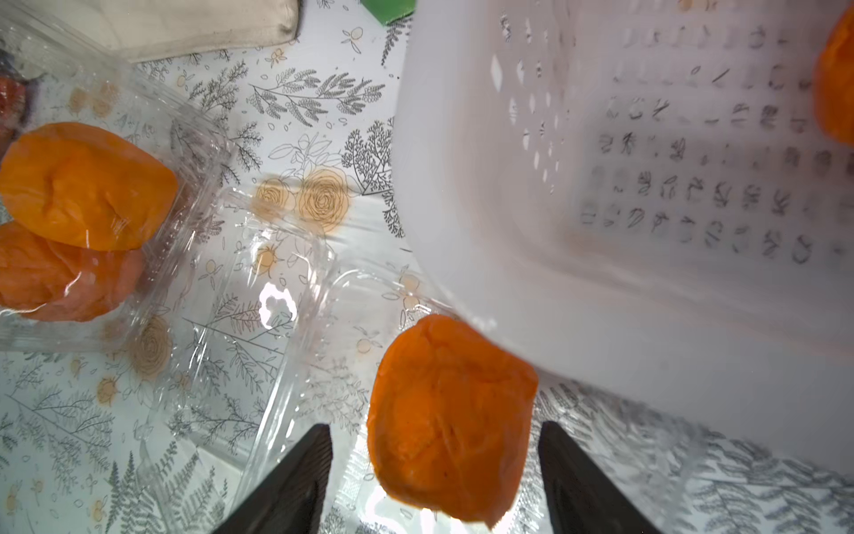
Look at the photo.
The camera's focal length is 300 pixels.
does the gripper's pointing line pass within 3 cm of the orange located at x=455, y=390
Yes.

How far forward is the white basket located at x=618, y=158, measured from the fingertips along where the gripper points (cm)?
8.6 cm.

Should the TCP slide left or right to align with the container located at x=87, y=87?
Left.

In the wrist-mounted camera's frame, is an up or a down shift needed to point at the white basket located at x=618, y=158?
Up.

